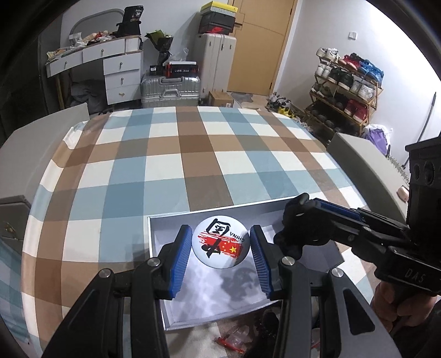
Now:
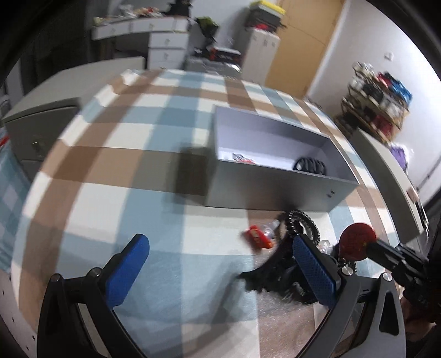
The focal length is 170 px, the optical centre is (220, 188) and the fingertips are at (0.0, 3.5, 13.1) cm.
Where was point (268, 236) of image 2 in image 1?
[237, 346]
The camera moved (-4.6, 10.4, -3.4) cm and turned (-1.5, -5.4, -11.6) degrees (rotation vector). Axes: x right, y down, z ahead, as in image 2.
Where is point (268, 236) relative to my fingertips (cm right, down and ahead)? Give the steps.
Same point in image 1: (237, 346)
Lens distortion: too large to triangulate
Depth ≈ 14.7 cm
Right of the camera ≈ 4.3 cm
Down from the camera ≈ 4.4 cm
From the fingertips = (right, down, depth) − fingertips = (4.3, 4.4, 14.7) − (0.0, 3.5, 13.1) = (4.3, 0.9, 1.6) cm
Between the fingers? maybe
